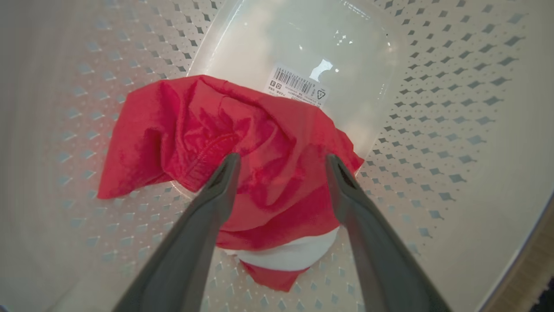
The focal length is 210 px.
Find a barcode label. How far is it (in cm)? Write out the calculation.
Position in the image: (298, 86)
Endpoints: (269, 76), (324, 101)
Size in pixels = √((324 - 269)² + (101 - 76)²) = 60 px
Physical size ≈ 6.1 cm
Distance from the camera = focal length · physical size / size in pixels = 210 · 6.1 / 60 = 21.4 cm
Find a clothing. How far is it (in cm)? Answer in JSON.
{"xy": [225, 125], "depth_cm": 14.6}
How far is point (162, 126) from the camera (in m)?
0.143
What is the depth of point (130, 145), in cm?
13.5
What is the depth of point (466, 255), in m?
0.110
